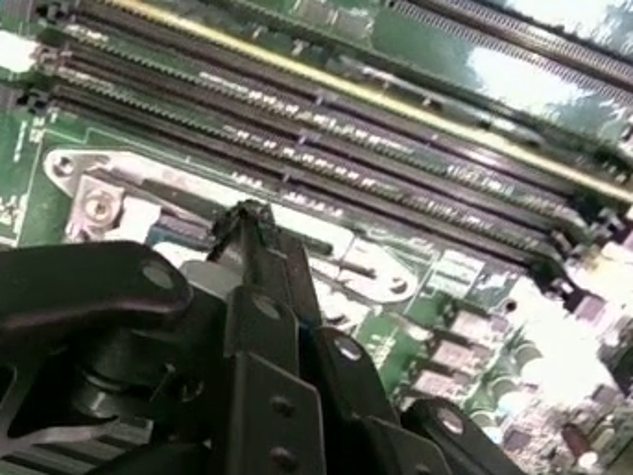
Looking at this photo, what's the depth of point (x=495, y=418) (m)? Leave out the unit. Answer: 0.226
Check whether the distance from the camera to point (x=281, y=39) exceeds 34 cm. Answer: No.
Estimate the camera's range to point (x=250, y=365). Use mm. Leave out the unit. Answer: 95
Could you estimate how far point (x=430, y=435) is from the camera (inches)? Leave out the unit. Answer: 4.6
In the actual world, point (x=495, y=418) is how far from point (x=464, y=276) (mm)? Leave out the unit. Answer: 50
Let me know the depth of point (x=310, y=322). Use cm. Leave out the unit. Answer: 13.0
